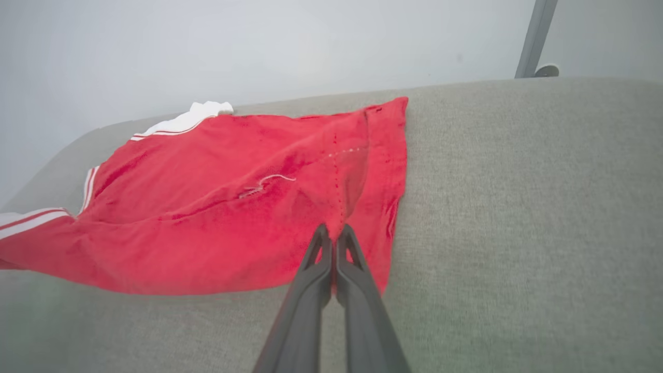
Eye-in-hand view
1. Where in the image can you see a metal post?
(533, 36)
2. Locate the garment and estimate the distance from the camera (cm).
(217, 196), 24 cm
